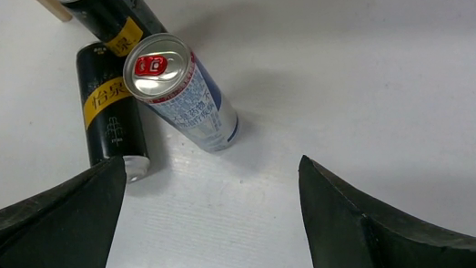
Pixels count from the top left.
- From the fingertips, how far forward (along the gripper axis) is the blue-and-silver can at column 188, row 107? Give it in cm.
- Around 9.5 centimeters
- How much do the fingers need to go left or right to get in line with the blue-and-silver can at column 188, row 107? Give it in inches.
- 0.8 inches to the left
